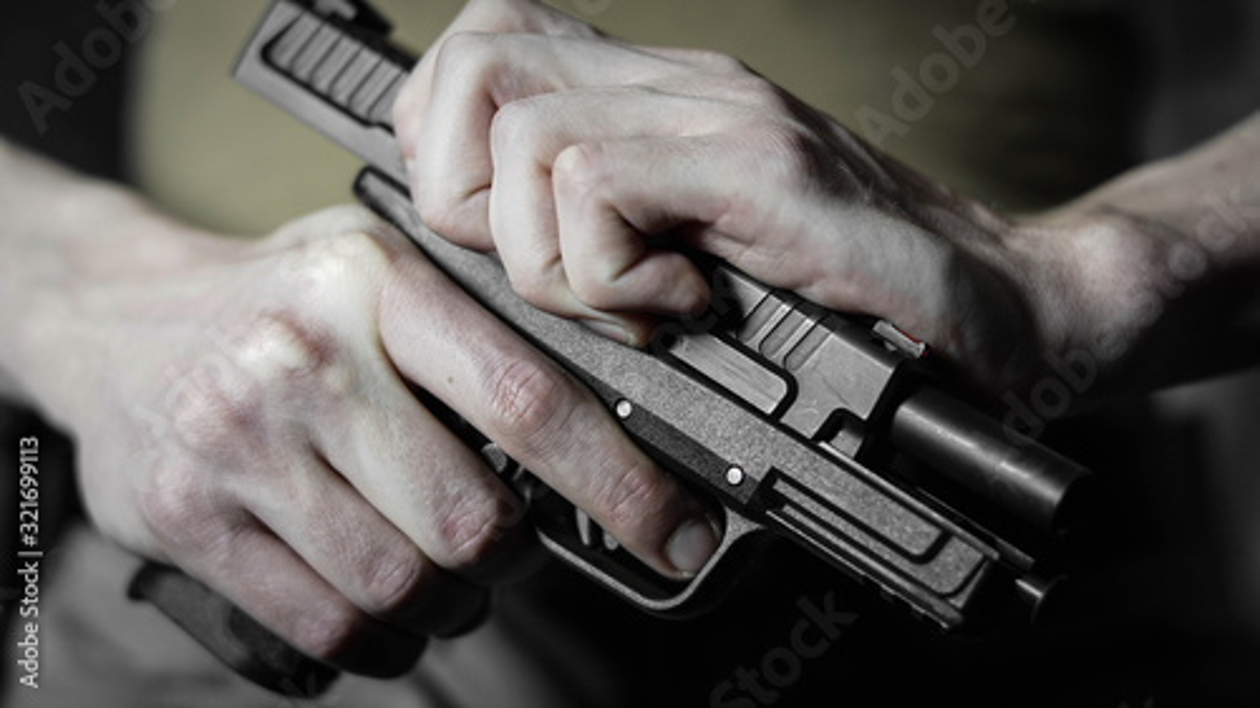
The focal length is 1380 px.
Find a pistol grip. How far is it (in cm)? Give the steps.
Pixel: (230, 633)
Opposite edges: (137, 573), (323, 691)
Size in the image = sqrt((323 - 137)^2 + (691 - 573)^2) = 220 px
Actual size: about 5.5 cm
Distance = focal length * actual size / size in the image = 1380 * 5.5 / 220 = 34.5 cm
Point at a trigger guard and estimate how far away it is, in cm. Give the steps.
Pixel: (658, 585)
Opposite edges: (548, 550), (747, 565)
Size in the image = sqrt((747 - 548)^2 + (565 - 550)^2) = 200 px
Actual size: about 4.3 cm
Distance = focal length * actual size / size in the image = 1380 * 4.3 / 200 = 29.7 cm
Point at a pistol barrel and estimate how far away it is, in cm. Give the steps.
Pixel: (989, 459)
Opposite edges: (898, 409), (1074, 505)
Size in the image = sqrt((1074 - 898)^2 + (505 - 409)^2) = 200 px
Actual size: about 3.7 cm
Distance = focal length * actual size / size in the image = 1380 * 3.7 / 200 = 25.5 cm
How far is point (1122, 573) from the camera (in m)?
0.415
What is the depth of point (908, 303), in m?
0.275
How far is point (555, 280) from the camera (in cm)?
27.8
